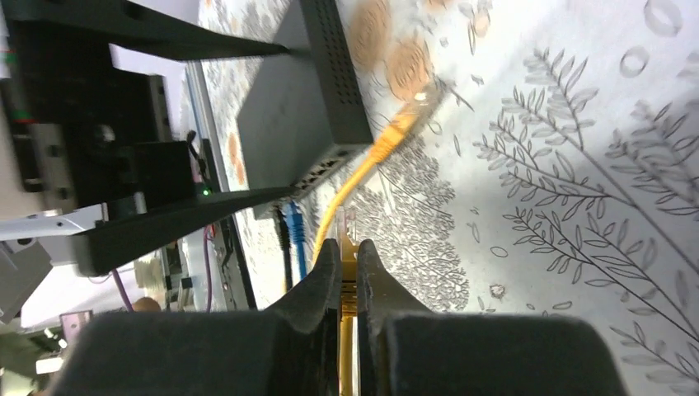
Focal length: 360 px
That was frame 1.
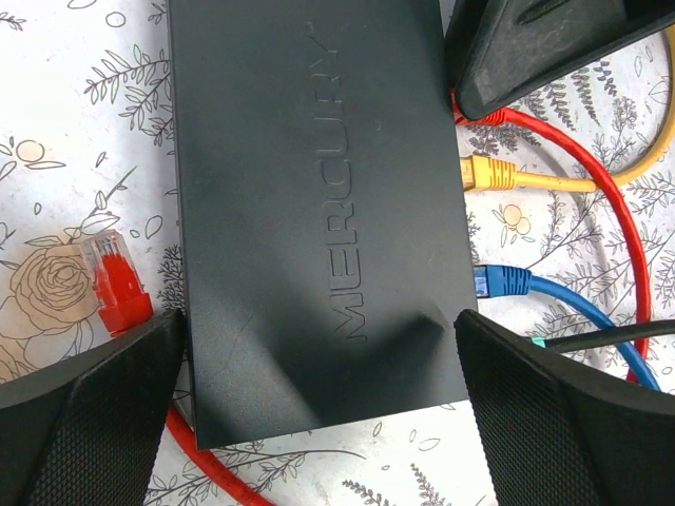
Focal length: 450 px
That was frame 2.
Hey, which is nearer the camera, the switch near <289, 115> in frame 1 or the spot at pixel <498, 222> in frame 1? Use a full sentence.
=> Looking at the switch near <289, 115> in frame 1 and the spot at pixel <498, 222> in frame 1, the camera sits closer to the spot at pixel <498, 222> in frame 1.
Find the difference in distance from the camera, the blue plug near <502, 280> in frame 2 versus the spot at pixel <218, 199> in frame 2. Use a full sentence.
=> The depth gap between the spot at pixel <218, 199> in frame 2 and the farther blue plug near <502, 280> in frame 2 is 5 cm.
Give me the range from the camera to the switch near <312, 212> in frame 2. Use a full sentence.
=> Relative to the camera, the switch near <312, 212> in frame 2 sits at a depth of 15 cm.
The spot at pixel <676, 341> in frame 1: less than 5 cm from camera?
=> no
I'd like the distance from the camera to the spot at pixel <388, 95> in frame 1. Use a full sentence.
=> In camera coordinates, the spot at pixel <388, 95> in frame 1 has a depth of 18 cm.
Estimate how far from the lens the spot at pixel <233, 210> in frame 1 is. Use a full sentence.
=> The z-distance from the camera to the spot at pixel <233, 210> in frame 1 is 21 cm.
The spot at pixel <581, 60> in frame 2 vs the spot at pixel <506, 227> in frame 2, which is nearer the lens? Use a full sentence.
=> Comparing how far the spot at pixel <581, 60> in frame 2 and the spot at pixel <506, 227> in frame 2 are from the camera, the nearer is the spot at pixel <581, 60> in frame 2.
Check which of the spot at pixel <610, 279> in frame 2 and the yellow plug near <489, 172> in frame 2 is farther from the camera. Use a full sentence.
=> Seen from the camera, of the spot at pixel <610, 279> in frame 2 and the yellow plug near <489, 172> in frame 2 the further one is the spot at pixel <610, 279> in frame 2.
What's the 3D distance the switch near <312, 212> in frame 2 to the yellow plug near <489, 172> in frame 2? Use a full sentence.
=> The vector from the switch near <312, 212> in frame 2 to the yellow plug near <489, 172> in frame 2 has a length of 8 cm.
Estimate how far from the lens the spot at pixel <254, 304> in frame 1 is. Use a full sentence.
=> Along the camera's viewing axis, the spot at pixel <254, 304> in frame 1 is 46 cm out.
